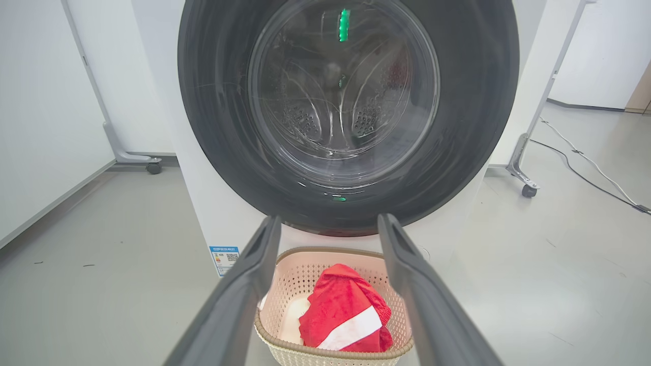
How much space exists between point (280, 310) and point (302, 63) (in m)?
0.472

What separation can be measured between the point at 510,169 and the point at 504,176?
6.4 centimetres

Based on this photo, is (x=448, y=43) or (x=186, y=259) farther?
(x=186, y=259)

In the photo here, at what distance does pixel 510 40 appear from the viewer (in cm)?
29.4

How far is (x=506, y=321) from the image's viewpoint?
1.799 ft

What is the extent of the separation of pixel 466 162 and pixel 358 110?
0.197 meters

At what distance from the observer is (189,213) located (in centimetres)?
84.1

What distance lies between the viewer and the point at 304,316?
17.39 inches

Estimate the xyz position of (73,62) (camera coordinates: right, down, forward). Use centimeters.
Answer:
(-78.4, -36.7, 73.9)

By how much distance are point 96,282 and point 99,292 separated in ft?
0.131

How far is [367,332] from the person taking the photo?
397mm

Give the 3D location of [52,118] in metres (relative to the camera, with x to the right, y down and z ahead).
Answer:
(-0.784, -0.177, 0.684)

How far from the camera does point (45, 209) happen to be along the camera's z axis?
686mm

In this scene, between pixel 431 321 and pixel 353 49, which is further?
pixel 353 49

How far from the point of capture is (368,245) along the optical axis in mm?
552

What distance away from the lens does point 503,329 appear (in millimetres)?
531

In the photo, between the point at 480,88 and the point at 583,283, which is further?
the point at 583,283
